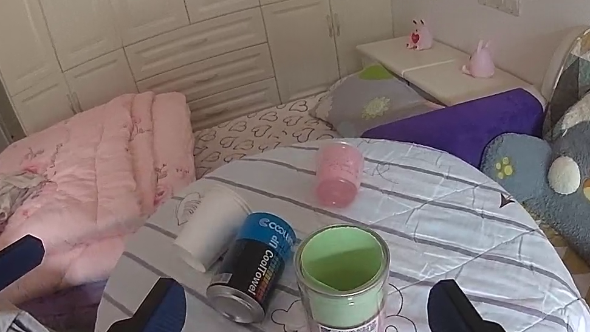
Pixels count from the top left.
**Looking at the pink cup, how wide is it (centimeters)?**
Approximately 5.7cm

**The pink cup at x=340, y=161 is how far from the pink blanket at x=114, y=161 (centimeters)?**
Approximately 88.0cm

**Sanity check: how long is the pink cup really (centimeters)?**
Approximately 8.5cm

